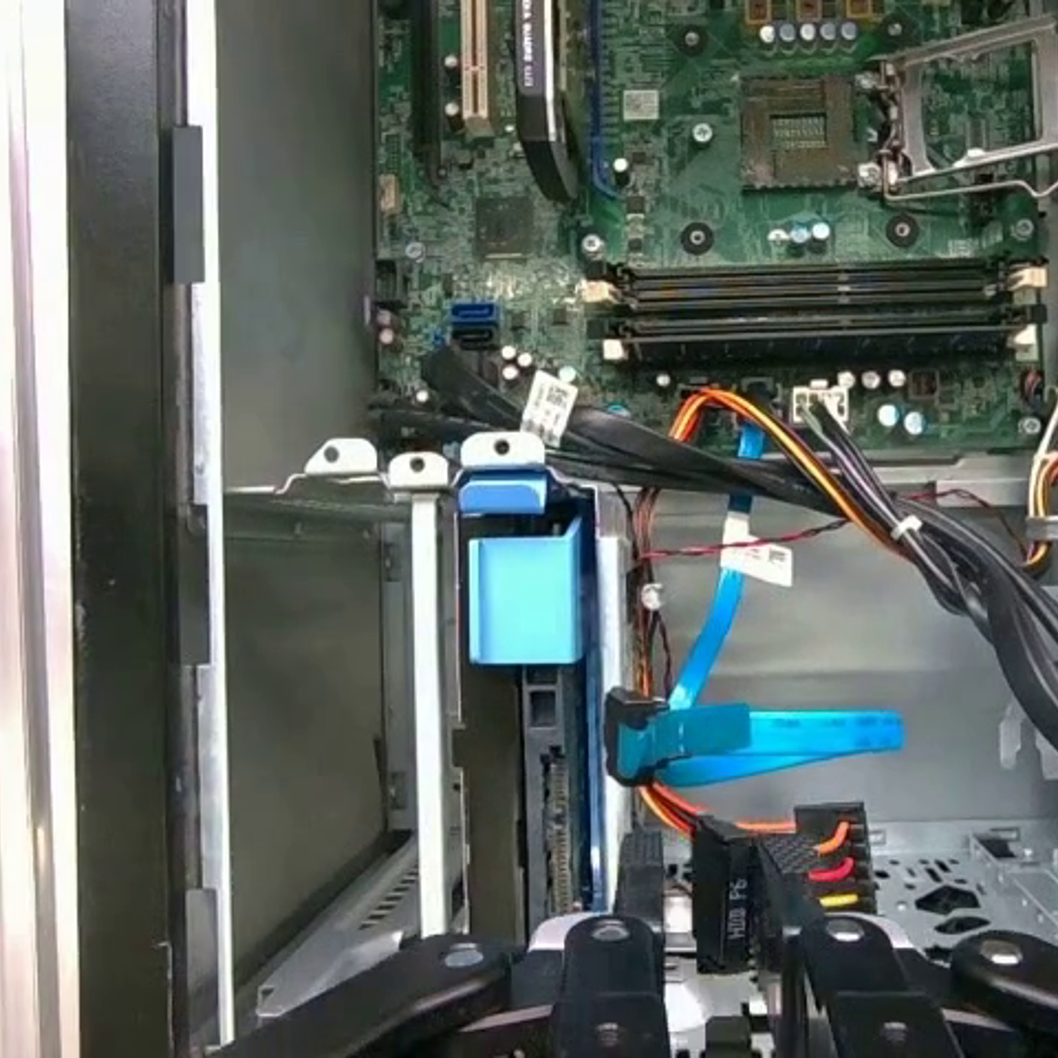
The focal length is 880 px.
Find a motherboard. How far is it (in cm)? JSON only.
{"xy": [633, 208], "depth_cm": 32.2}
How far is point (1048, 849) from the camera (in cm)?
32.1
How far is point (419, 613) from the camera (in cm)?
18.6
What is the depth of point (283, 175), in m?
0.248
